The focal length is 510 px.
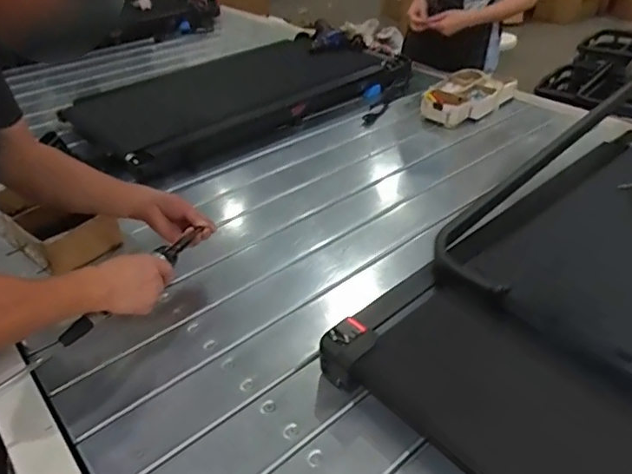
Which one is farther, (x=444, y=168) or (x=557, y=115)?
(x=557, y=115)

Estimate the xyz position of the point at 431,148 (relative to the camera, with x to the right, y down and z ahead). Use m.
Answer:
(0.327, -0.251, 1.475)

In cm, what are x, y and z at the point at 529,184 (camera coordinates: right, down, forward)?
(43.2, -10.6, 105.2)

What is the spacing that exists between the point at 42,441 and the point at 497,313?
65.4 centimetres

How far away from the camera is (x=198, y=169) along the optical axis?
141.0cm

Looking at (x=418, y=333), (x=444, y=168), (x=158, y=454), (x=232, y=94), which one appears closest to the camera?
(x=158, y=454)

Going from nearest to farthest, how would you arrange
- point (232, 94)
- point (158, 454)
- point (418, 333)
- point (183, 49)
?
point (158, 454) < point (418, 333) < point (232, 94) < point (183, 49)

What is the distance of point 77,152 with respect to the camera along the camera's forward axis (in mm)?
1438

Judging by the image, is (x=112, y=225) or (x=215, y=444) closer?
(x=215, y=444)

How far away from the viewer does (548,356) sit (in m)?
0.703

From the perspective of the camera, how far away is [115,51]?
90.09 inches

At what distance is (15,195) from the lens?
103.2cm

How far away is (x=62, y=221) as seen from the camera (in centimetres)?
99.6

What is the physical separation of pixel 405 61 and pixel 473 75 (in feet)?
0.924

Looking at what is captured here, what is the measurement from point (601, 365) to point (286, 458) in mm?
429

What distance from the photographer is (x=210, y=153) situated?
141.3 cm

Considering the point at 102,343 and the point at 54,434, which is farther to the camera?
the point at 102,343

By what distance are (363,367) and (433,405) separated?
0.108 meters

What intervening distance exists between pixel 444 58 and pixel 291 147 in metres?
0.875

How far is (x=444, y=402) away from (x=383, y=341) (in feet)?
0.378

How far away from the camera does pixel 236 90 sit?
160.9cm

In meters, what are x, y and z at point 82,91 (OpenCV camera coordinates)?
(-0.963, -0.598, 2.088)

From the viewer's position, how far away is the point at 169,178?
135.1 centimetres
